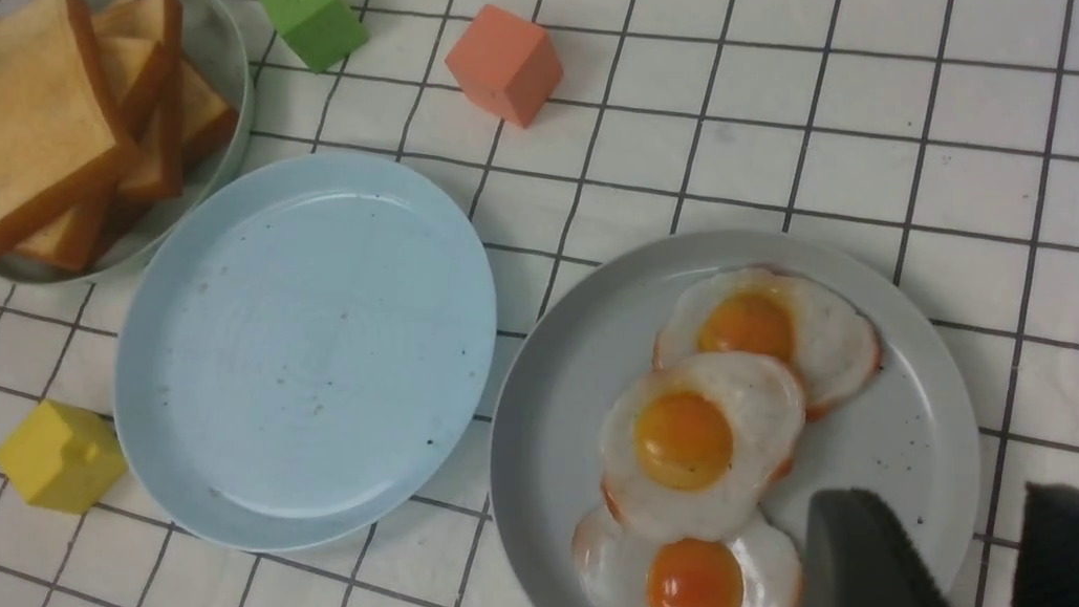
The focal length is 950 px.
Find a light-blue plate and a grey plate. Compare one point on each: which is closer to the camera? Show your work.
Light-blue plate: at (308, 337), depth ≈ 45.2 cm
Grey plate: at (890, 443), depth ≈ 36.9 cm
Depths: 36.9 < 45.2
Closer: grey plate
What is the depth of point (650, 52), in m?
0.46
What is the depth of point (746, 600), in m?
0.36
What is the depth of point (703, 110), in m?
0.44
